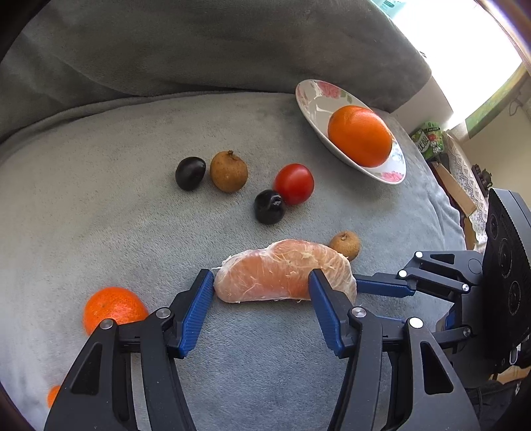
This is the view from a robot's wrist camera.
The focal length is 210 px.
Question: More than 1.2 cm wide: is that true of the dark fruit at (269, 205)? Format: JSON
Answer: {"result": true}

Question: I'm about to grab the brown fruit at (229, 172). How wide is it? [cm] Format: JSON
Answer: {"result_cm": 2.9}

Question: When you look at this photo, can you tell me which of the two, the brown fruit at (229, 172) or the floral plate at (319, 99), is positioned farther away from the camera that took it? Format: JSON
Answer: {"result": "floral plate"}

